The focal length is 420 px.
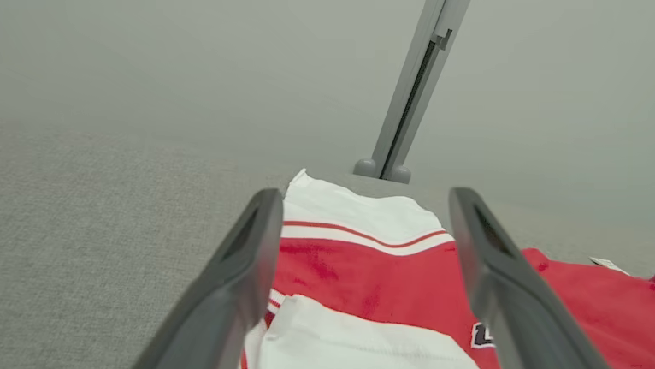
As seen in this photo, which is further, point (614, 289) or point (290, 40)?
point (290, 40)

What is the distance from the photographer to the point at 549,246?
403 mm

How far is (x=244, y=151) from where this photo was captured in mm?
720

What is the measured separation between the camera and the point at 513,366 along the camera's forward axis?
68mm

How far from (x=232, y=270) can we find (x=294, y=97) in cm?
61.9

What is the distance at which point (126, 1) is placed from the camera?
1.927 feet

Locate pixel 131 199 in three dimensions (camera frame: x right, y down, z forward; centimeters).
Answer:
(-13.5, 1.1, 30.3)

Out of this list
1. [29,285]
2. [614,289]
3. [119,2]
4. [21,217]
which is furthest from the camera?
[119,2]

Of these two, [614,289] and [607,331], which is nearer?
[607,331]

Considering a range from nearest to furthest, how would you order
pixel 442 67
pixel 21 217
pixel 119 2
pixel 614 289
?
pixel 21 217
pixel 614 289
pixel 119 2
pixel 442 67

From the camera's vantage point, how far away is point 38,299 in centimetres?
21.8

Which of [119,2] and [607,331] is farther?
[119,2]

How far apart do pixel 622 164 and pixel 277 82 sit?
0.71 metres

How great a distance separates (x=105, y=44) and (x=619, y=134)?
35.89 inches

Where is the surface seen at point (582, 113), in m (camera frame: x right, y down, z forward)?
(0.484, -0.134, 0.732)

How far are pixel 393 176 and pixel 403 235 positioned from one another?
453 mm

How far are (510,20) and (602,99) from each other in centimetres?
25.6

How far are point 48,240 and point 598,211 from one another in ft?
3.11

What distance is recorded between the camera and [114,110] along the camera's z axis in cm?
66.4

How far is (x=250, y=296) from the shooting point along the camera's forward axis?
0.08m

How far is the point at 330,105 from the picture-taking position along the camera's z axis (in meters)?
0.69

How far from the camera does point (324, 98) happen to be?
2.246ft

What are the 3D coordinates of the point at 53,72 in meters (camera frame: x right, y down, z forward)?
(-0.393, -0.162, 0.628)
